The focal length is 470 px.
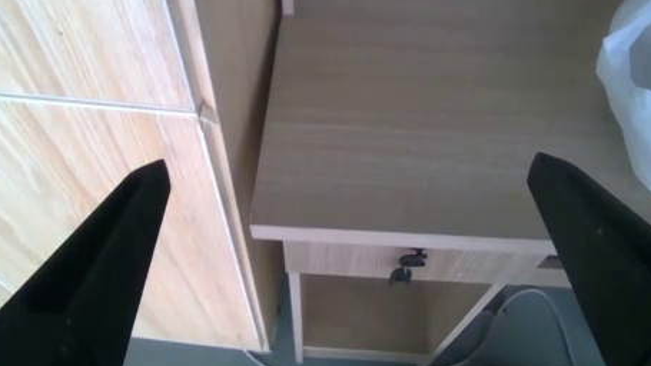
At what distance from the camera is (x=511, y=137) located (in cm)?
54.2

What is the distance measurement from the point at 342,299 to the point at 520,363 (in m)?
0.43

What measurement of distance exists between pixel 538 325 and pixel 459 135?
0.80 metres

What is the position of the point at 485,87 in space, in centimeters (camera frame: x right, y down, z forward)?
(19.0, -11.3, 58.7)

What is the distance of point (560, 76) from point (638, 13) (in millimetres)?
109

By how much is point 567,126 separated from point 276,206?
0.34 metres

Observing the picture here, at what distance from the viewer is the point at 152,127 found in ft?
1.36

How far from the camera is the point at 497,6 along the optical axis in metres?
0.68

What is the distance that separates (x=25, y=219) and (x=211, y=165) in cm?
31.2

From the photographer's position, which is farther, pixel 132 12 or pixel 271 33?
pixel 271 33

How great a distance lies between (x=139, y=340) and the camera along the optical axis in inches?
42.65

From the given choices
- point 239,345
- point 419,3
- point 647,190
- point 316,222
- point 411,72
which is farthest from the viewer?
point 239,345

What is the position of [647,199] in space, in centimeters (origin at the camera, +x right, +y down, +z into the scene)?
(32.7, 1.7, 50.3)

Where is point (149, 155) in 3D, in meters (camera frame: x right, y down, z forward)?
(-0.169, -0.026, 0.448)

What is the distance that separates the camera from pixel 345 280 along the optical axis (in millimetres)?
1064

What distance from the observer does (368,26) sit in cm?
64.4

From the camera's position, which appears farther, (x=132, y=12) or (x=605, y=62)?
(x=605, y=62)

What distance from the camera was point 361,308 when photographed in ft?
3.39

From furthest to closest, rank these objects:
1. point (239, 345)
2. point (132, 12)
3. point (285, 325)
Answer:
point (285, 325), point (239, 345), point (132, 12)

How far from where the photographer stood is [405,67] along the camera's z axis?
0.60m

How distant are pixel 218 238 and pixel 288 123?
0.17m

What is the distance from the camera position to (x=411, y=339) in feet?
3.30

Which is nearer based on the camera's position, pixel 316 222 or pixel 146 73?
pixel 146 73
